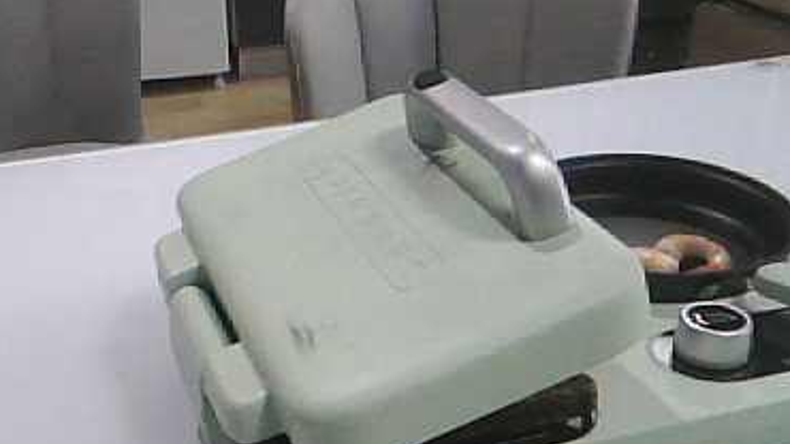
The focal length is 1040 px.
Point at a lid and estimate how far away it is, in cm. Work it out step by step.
Location: (402, 284)
Endpoints: (199, 356), (566, 200)
Span in pixels = √((566 - 199)² + (356 - 200)²) = 399 px
Actual span ≈ 17.9 cm
Depth = focal length · actual span / span in pixels = 1040 · 17.9 / 399 = 46.7 cm
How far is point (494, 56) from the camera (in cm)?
146.9
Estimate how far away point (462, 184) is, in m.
0.515
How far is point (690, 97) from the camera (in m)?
1.000
